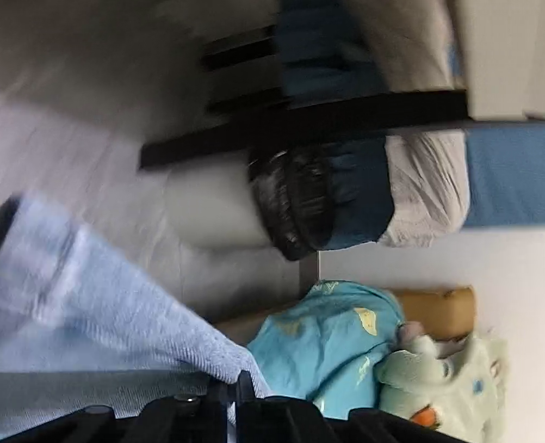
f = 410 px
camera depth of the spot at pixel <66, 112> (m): 0.54
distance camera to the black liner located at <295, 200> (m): 0.64
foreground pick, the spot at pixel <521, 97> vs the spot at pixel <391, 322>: spot at pixel <521, 97>
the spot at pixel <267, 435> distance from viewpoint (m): 0.10
